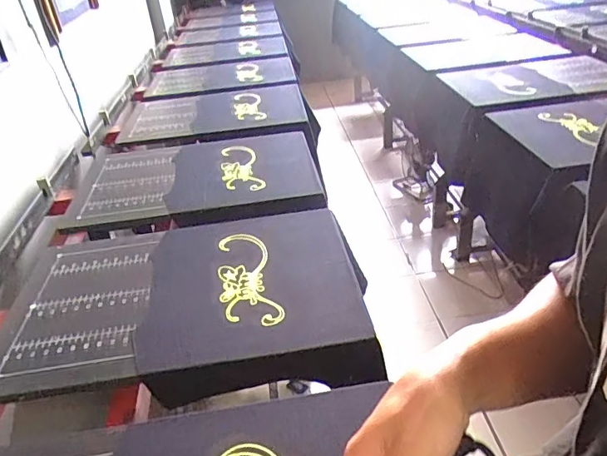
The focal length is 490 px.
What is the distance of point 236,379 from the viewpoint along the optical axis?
2.448 ft

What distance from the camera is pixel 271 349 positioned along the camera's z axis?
72.9 cm

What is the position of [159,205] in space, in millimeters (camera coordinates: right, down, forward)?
(-344, -53, 1173)

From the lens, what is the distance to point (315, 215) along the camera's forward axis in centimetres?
109.6

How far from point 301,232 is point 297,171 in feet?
0.952

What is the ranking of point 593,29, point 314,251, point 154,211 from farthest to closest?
1. point 593,29
2. point 154,211
3. point 314,251

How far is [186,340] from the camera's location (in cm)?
75.9

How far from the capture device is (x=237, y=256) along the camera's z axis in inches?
37.49

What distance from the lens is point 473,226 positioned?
8.063ft

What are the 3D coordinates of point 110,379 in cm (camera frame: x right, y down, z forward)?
(-28.2, 22.1, 71.6)

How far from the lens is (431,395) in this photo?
322 millimetres

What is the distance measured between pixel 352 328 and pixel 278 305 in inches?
5.37

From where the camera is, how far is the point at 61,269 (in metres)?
0.968

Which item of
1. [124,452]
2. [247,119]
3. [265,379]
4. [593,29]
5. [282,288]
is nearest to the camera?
[124,452]

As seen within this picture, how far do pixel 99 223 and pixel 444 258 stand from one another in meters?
1.975

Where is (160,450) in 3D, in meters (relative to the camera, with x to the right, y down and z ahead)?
(-0.174, 0.271, 0.598)

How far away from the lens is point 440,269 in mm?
2637

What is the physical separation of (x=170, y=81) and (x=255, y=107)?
2.633 feet

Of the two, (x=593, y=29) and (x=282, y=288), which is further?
(x=593, y=29)

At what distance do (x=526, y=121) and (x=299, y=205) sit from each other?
828 millimetres

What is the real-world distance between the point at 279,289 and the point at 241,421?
279 mm

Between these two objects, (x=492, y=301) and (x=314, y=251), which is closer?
(x=314, y=251)
